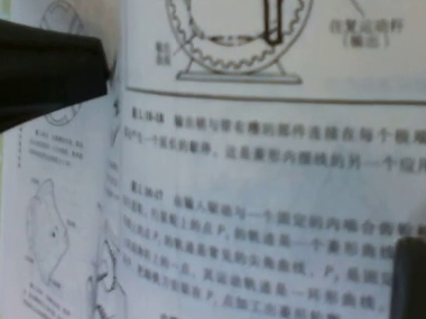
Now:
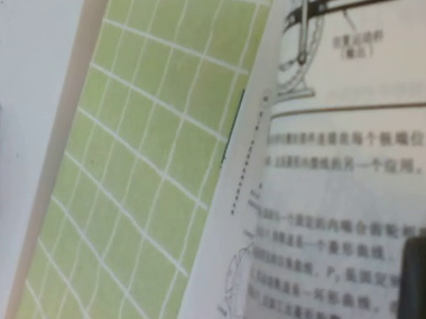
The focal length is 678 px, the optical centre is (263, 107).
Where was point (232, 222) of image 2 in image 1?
[22, 170]
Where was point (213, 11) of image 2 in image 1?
out of view
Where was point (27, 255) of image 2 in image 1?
out of view
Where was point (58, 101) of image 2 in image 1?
out of view
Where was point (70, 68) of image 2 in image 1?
out of view
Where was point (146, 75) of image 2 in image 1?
out of view
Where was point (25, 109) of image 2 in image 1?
out of view
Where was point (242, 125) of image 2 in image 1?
hidden
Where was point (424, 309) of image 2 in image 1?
on the gripper
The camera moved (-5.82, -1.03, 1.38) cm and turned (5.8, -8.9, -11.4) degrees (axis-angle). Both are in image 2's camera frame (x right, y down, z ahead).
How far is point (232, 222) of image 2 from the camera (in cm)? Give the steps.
In image 1: (22, 170)
Lens distortion: small
Corrected for the turn = (22, 170) rotated by (-5.8, 8.9, 11.4) degrees = (119, 198)
Parallax in x = 119 - 232 = -113 px
Pixels from centre = 119 - 263 = -144 px
Depth = (focal length * move right - pixels from centre * move ahead) / parallax = (678 * (-5.82) - (-144) * 1.38) / (-113) = (-3945.96 - (-198.72)) / (-113) = -3747.24 / (-113) = 33.2 cm
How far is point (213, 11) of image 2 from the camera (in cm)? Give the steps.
In image 1: out of view, so can't triangulate
Estimated depth ~ 39.9 cm
